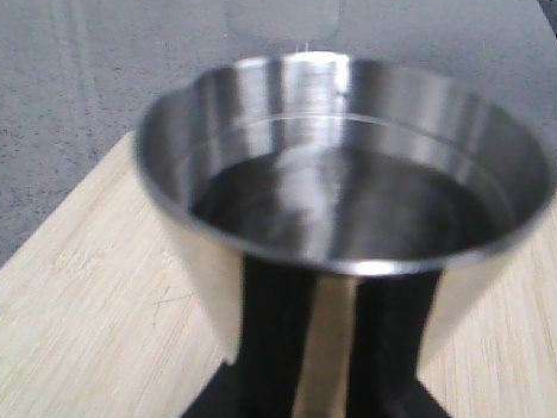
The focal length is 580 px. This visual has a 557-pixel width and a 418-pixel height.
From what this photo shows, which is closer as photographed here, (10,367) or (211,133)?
(211,133)

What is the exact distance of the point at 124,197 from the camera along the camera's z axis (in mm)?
292

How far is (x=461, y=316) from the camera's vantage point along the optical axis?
0.218ft

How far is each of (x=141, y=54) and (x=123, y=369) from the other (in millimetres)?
338

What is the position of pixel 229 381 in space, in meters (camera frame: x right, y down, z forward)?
(-0.007, 0.025, 0.086)

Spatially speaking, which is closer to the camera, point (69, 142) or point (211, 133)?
point (211, 133)

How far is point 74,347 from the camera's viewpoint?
21.7cm

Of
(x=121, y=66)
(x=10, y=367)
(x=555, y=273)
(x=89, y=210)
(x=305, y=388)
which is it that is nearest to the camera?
(x=305, y=388)

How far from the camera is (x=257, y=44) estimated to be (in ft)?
1.717

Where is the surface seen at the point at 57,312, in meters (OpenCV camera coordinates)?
(-0.083, 0.039, 0.230)

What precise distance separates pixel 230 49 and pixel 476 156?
44.2cm

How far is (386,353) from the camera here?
0.062 meters

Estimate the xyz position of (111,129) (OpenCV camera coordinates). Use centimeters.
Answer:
(-10.7, -5.1, 38.5)

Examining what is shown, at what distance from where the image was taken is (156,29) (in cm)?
54.0

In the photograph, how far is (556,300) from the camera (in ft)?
0.793

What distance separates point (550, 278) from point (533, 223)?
0.202m

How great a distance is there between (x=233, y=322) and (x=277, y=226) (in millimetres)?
39

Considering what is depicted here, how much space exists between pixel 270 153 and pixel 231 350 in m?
0.039

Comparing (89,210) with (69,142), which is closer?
(89,210)

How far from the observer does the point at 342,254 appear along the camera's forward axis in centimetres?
10.7

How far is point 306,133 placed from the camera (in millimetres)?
102

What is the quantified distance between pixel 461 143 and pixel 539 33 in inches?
22.52

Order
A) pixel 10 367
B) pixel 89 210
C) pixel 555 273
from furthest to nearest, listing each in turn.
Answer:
pixel 89 210 → pixel 555 273 → pixel 10 367
